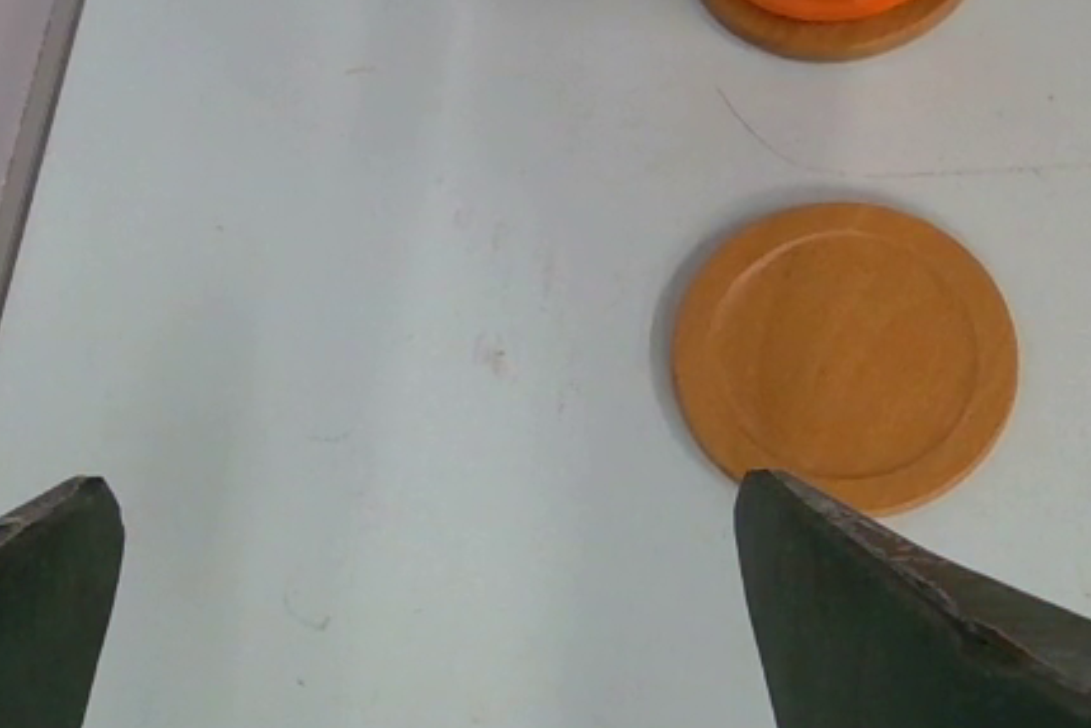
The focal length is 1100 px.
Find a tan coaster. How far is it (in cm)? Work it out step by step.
Pixel: (841, 333)
Edges: (682, 309), (1013, 396)
Apparent span = √((1013 − 682)² + (396 − 309)²) = 342 px
Actual span ≈ 8.9 cm
Distance = focal length × actual span ÷ apparent span = 1100 × 8.9 ÷ 342 = 28.6 cm
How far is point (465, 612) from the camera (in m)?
0.306
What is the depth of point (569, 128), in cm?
34.0
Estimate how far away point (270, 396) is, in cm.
33.8
